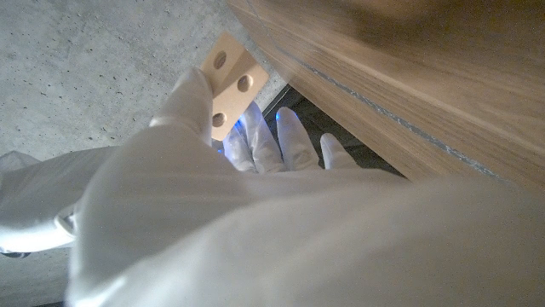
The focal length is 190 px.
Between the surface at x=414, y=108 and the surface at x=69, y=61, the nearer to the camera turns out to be the surface at x=414, y=108.
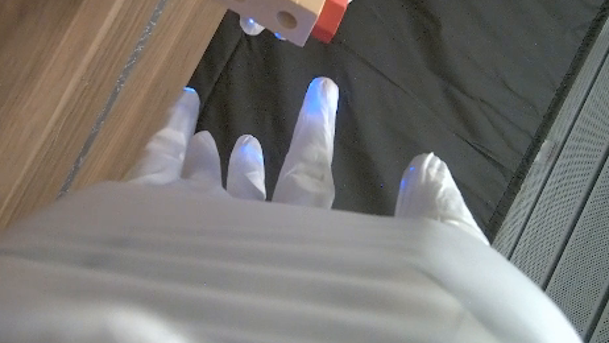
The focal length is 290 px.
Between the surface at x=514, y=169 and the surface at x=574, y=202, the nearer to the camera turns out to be the surface at x=514, y=169.
